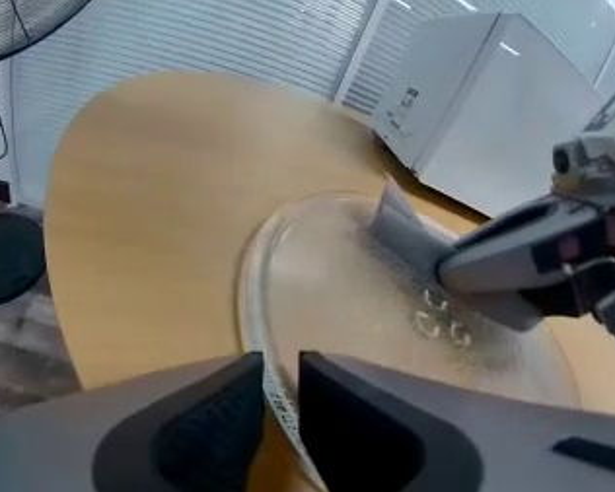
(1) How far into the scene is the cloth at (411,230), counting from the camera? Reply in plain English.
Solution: As far as I can tell, the cloth at (411,230) is 20.2 centimeters from the camera.
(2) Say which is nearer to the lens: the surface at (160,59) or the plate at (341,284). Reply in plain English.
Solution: Comparing how far the surface at (160,59) and the plate at (341,284) are from the camera, the nearer is the plate at (341,284).
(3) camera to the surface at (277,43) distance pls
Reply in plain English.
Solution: The distance from the camera to the surface at (277,43) is 73.5 centimeters.
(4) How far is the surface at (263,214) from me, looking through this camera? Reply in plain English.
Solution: The distance between the camera and the surface at (263,214) comes out to 20.3 centimeters.
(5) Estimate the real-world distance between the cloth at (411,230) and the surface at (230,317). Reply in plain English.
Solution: A straight line from the cloth at (411,230) to the surface at (230,317) would be 13.7 centimeters long.
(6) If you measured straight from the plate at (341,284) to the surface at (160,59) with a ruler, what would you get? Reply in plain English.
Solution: Measured point to point, the plate at (341,284) and the surface at (160,59) are 90.0 centimeters apart.
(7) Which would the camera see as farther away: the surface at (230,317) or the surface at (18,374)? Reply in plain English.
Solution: Of the surface at (230,317) and the surface at (18,374), the more remote from the camera is the surface at (18,374).
